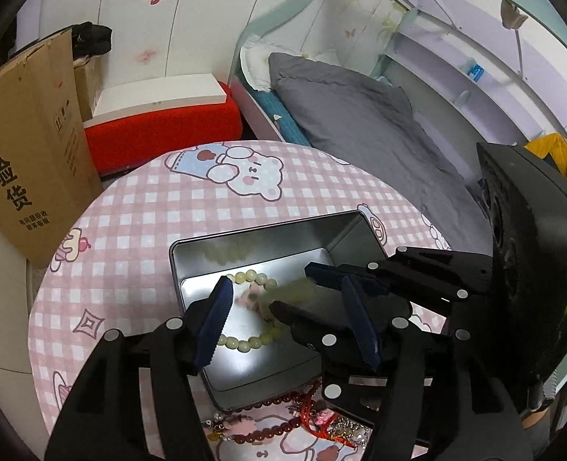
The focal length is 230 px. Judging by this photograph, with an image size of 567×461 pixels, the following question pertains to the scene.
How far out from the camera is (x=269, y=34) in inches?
35.72

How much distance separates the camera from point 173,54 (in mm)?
794

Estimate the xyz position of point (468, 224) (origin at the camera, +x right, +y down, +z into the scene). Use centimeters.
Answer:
(79.3, -1.4, 74.2)

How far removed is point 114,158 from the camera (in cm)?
78.1

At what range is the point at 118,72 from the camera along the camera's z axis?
69.6 centimetres

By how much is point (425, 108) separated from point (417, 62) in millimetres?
363

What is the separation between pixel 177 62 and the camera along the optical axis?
0.85 meters

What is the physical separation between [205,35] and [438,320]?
4.469ft

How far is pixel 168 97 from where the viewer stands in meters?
0.78

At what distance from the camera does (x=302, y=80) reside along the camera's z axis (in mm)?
907

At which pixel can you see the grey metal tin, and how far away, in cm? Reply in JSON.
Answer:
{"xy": [280, 243], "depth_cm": 16.9}

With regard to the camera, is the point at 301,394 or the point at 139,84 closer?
the point at 301,394

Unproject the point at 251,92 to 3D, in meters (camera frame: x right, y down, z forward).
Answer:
(-0.153, -0.648, 0.934)

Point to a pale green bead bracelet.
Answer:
(245,278)

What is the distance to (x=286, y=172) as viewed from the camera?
0.26m

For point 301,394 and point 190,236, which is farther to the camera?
point 190,236

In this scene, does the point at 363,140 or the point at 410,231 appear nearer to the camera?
the point at 410,231

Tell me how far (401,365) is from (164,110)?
3.485 ft

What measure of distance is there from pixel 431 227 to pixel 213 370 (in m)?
0.35
